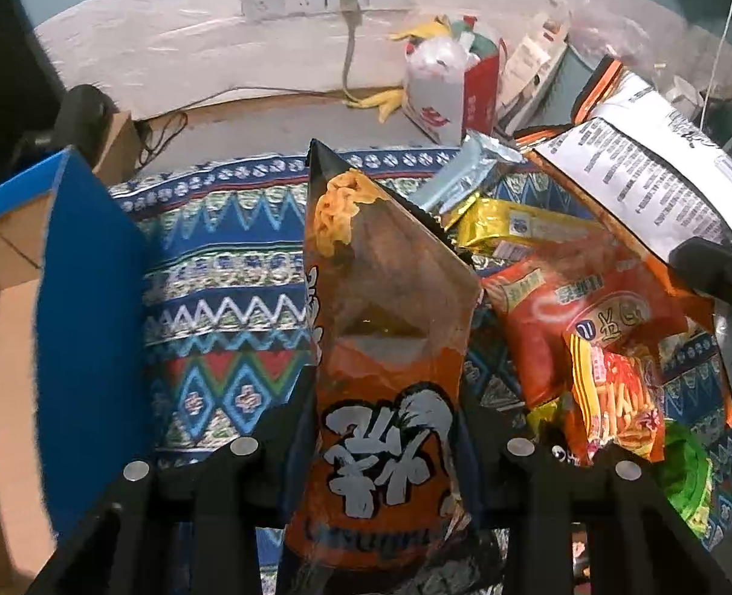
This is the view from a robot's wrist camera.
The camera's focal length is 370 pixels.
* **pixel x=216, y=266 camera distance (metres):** 0.234
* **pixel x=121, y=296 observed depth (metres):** 0.206
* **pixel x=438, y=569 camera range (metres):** 0.163
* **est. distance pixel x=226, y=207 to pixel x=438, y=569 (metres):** 0.273
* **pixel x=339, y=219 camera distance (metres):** 0.117
